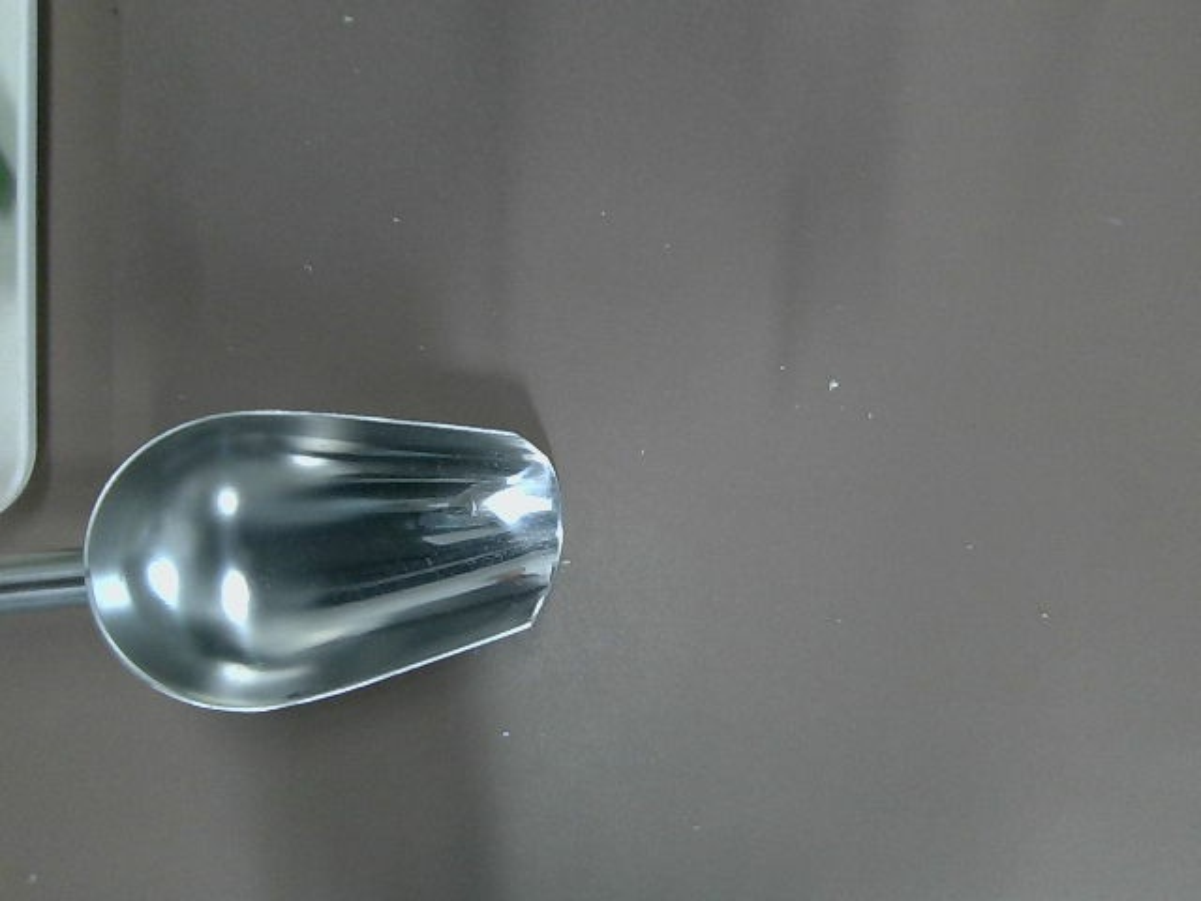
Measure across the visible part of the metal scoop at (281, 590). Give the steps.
True size: about 9.8 cm
Edges: (281, 412), (281, 708)
Apparent size = 708 - 412 = 296 px
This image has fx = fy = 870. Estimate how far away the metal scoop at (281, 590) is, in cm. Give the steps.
Depth = focal length * true size / apparent size = 870 * 9.8 / 296 = 28.8 cm
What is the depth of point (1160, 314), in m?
0.303
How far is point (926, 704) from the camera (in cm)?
33.0
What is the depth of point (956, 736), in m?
0.333
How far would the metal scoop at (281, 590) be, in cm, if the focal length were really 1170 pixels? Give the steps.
Depth = focal length * true size / apparent size = 1170 * 9.8 / 296 = 38.7 cm
